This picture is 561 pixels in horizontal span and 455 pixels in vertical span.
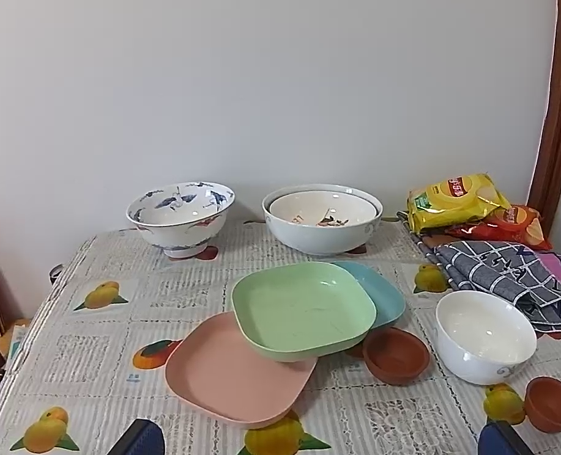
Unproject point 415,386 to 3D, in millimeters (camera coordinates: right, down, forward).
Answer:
(141, 163, 348)

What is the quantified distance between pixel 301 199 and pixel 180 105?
0.931 ft

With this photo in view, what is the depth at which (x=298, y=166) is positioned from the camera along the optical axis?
0.71 meters

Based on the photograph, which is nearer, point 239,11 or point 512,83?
point 239,11

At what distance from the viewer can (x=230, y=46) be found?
0.61 metres

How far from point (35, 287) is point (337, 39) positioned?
0.81m

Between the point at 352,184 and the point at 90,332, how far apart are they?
529 mm

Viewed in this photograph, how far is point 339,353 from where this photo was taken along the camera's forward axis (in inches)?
15.63

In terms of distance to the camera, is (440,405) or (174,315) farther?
(174,315)

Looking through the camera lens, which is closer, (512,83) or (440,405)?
(440,405)

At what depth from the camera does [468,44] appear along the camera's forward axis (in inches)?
24.40

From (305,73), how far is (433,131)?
273 mm

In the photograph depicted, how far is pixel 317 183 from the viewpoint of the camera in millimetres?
721

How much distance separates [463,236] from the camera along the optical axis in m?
0.63

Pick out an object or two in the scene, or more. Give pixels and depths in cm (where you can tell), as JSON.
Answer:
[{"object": "pink plate", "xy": [230, 380], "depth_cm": 35.8}, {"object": "blue-patterned bowl", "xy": [179, 214]}, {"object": "green plate", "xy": [303, 310], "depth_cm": 41.5}, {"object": "grey checked cloth", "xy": [519, 282]}, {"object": "white bowl", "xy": [486, 335], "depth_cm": 38.0}]

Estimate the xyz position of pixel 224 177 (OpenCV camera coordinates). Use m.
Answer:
(-0.105, -0.096, 0.701)

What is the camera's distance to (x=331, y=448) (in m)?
0.29

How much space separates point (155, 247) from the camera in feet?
2.09
